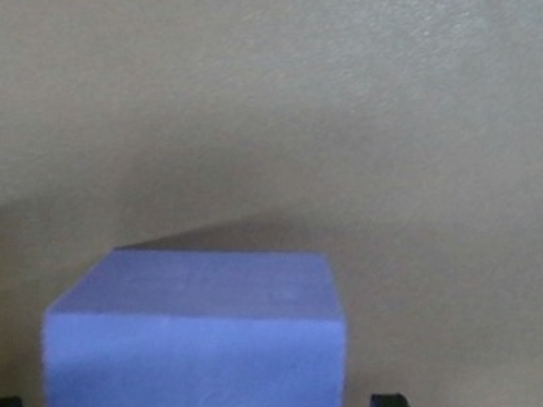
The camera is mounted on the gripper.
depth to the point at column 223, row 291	0.160 m
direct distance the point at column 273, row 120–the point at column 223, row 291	0.057 m
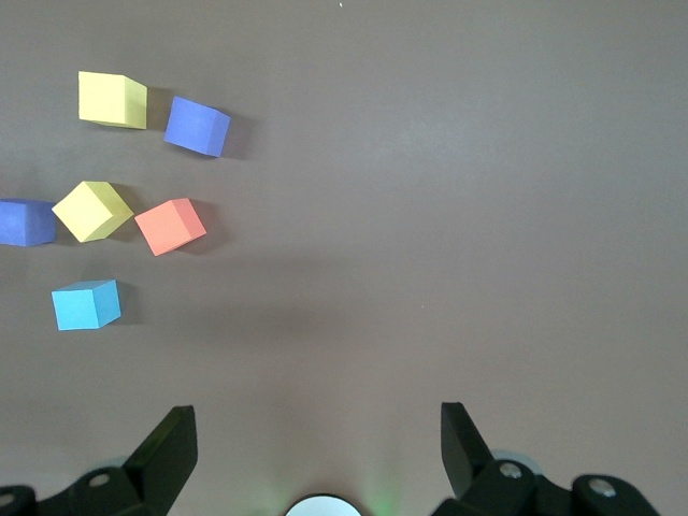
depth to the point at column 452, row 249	0.634 m
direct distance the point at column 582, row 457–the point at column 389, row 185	0.556 m
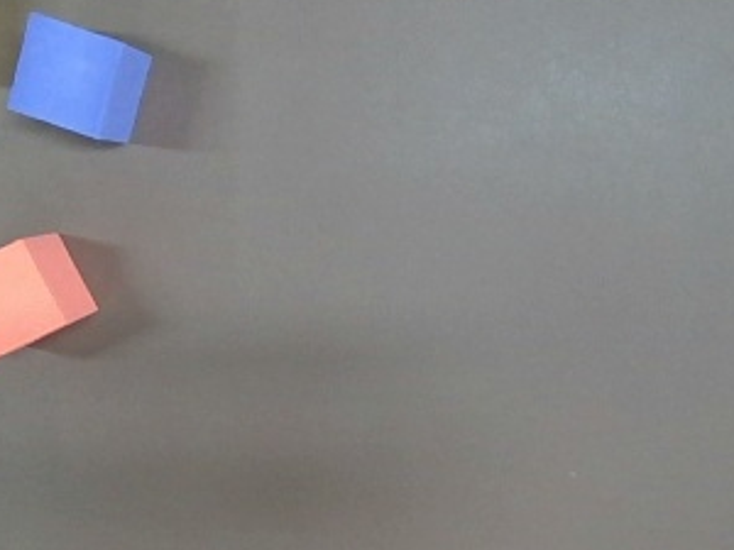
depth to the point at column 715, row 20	0.625 m
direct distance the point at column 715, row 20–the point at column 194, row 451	0.457 m
